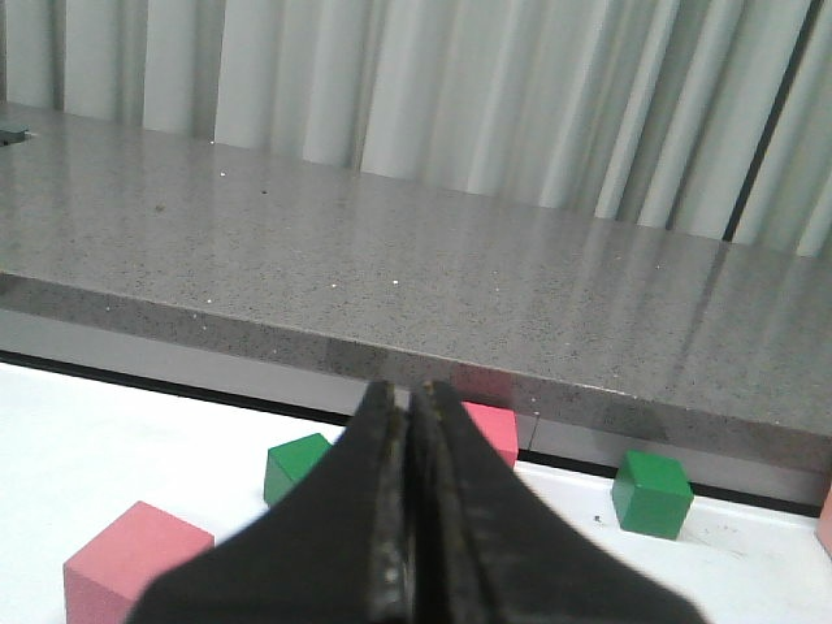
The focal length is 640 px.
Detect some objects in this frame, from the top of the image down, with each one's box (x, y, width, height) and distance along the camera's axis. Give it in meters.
pink block: [463, 403, 56, 64]; 0.558 m
green block: [264, 433, 68, 73]; 0.485 m
green block: [611, 451, 82, 89]; 0.535 m
pink block: [64, 502, 150, 122]; 0.361 m

